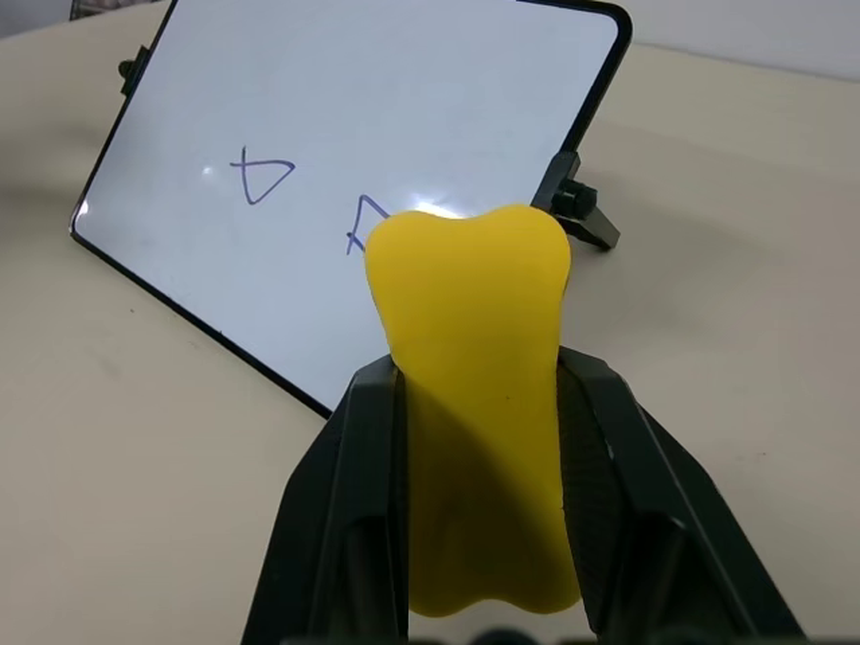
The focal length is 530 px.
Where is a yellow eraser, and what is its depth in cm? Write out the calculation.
Position in the image: (473, 389)
Edge pixels: (467, 218), (477, 600)
Span in pixels = sqrt((477 - 467)^2 + (600 - 218)^2) = 382 px
Real span: about 6.5 cm
Distance from the camera = focal length * real span / span in pixels = 530 * 6.5 / 382 = 9.0 cm
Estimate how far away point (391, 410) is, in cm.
7.6
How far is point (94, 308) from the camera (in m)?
0.289
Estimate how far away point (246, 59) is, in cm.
28.6
